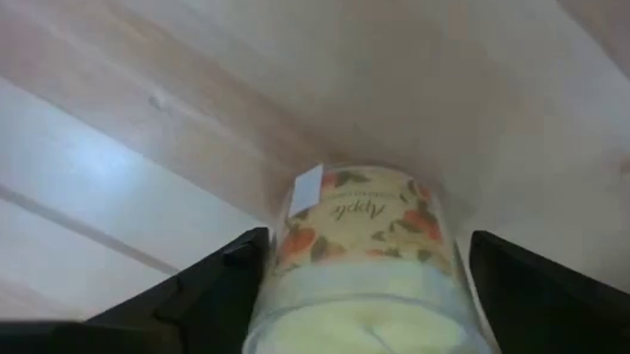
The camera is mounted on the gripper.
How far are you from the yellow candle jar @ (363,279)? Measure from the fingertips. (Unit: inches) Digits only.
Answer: 1.2
